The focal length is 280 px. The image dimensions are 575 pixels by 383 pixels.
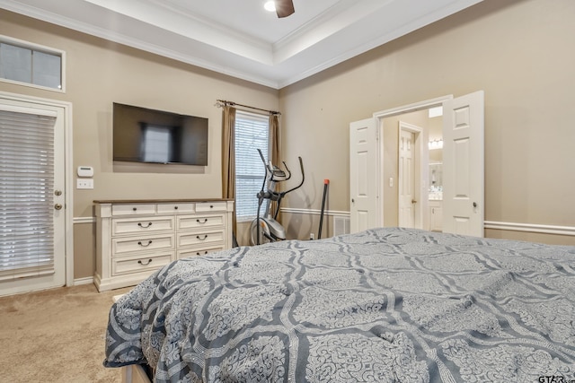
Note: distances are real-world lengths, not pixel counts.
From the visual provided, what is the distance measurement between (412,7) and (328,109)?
1.68 meters

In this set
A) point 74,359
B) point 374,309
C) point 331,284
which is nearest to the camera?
point 374,309

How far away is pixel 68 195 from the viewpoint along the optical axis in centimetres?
318

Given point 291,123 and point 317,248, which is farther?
point 291,123

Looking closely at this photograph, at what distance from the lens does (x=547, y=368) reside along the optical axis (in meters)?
0.50

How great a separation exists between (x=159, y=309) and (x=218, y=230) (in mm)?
2891

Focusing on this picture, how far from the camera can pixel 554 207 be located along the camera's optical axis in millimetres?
2424

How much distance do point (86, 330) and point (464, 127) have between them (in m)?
3.87

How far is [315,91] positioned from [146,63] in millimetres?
2488

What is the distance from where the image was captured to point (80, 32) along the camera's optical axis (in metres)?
3.27

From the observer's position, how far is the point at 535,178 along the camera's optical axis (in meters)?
2.52

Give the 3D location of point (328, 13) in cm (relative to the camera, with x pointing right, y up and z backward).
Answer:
(51, 223, -345)

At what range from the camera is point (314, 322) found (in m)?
0.69

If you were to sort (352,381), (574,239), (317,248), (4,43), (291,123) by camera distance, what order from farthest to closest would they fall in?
(291,123) > (4,43) > (574,239) > (317,248) > (352,381)

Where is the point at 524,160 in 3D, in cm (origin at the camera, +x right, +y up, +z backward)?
(220, 29, -258)

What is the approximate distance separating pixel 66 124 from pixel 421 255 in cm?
380

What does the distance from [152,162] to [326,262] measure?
3.23 m

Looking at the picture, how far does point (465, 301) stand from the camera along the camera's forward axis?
2.59 ft

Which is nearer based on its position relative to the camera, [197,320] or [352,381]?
[352,381]

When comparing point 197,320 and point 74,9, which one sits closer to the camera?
point 197,320

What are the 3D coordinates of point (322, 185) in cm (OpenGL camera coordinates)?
(57, 10, -443)

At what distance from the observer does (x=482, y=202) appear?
8.87 feet

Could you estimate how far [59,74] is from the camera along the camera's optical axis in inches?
125
